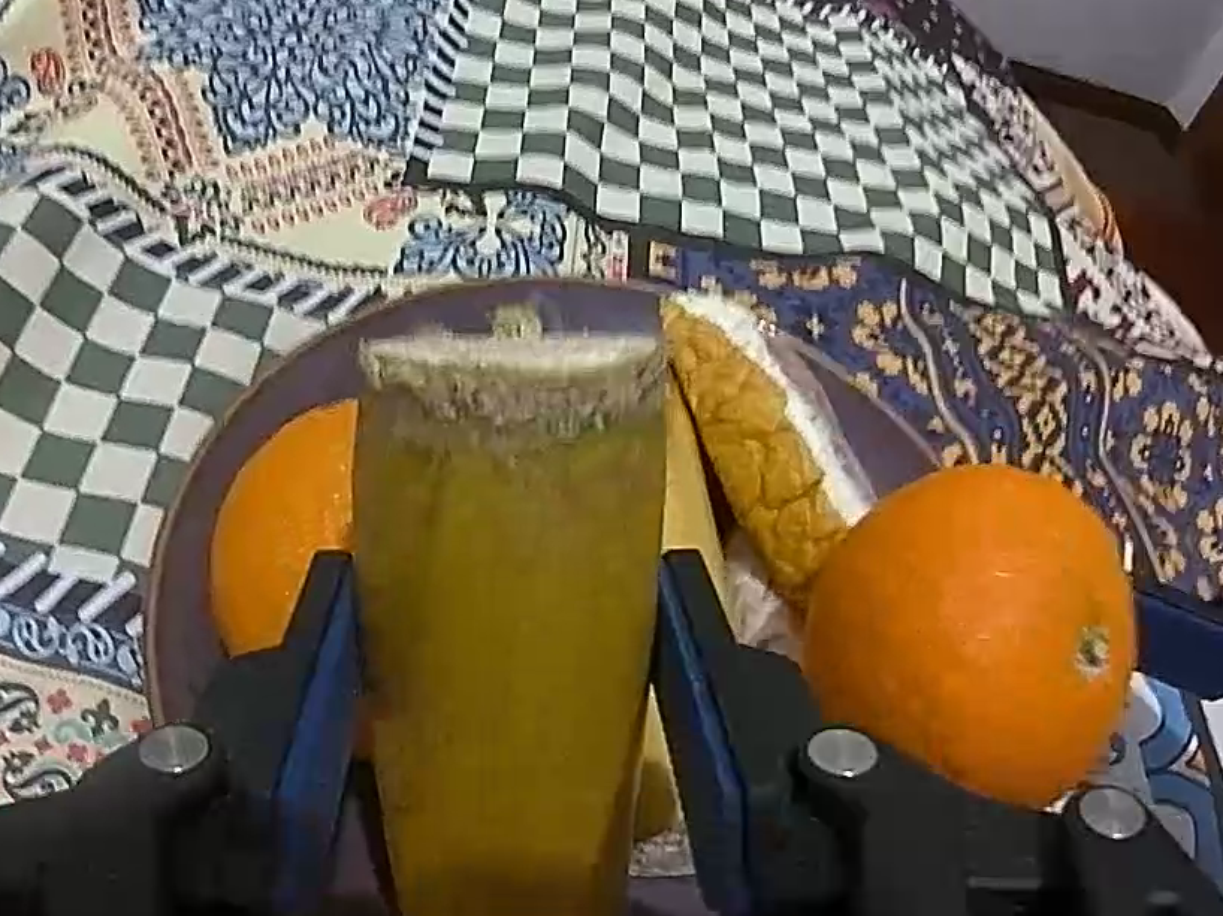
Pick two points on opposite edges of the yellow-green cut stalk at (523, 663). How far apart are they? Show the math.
Real span ≈ 3.3 cm
Opposite edges: (363, 650), (648, 674)
Apparent span = √((648 − 363)² + (674 − 650)²) = 286 px
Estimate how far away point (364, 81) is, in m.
0.30
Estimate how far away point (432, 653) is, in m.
0.10
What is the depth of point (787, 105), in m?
0.36
